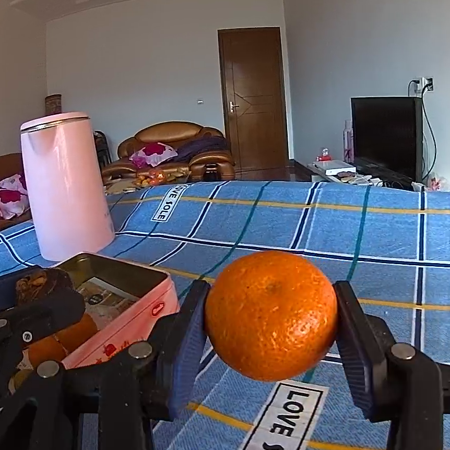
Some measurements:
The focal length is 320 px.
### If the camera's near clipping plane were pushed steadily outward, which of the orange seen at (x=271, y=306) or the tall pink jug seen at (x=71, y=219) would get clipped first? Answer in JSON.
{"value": "the orange"}

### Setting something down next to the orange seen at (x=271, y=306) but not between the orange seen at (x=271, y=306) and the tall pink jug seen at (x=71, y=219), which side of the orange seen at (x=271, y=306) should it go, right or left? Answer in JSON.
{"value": "right"}

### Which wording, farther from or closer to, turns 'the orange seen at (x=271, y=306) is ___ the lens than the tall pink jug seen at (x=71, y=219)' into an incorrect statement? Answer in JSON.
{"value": "farther from"}

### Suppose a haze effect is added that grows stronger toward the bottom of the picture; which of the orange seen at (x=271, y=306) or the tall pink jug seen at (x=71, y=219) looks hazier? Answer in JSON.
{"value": "the orange"}

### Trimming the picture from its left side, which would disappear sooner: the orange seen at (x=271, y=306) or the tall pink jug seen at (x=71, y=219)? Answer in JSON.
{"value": "the tall pink jug"}

